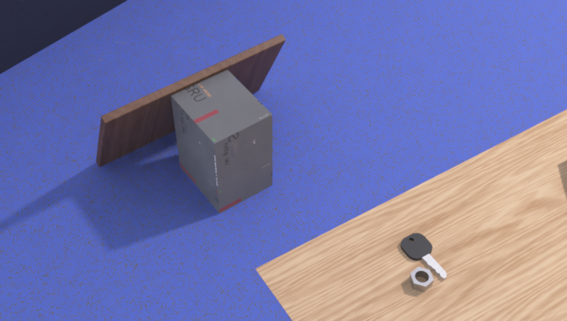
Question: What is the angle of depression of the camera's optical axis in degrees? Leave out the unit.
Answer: 48

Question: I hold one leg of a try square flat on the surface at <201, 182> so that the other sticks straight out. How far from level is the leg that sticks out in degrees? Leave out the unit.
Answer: 0

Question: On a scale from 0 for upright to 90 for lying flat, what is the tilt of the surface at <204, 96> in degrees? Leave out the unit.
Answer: 90

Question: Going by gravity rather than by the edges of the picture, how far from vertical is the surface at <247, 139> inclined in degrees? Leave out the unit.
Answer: 0

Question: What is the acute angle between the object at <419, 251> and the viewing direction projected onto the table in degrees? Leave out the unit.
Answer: 33

